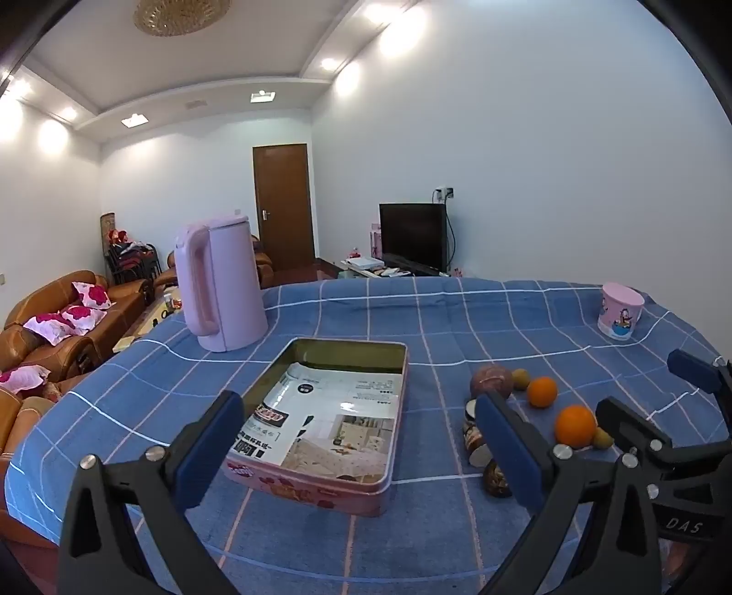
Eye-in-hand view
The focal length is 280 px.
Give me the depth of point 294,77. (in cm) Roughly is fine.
256 centimeters

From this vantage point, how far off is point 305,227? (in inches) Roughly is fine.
170 inches

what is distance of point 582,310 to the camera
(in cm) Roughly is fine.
44 centimeters

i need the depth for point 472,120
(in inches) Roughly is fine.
50 inches

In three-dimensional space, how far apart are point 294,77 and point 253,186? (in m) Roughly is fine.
1.79 meters

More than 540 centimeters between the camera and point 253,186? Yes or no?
No

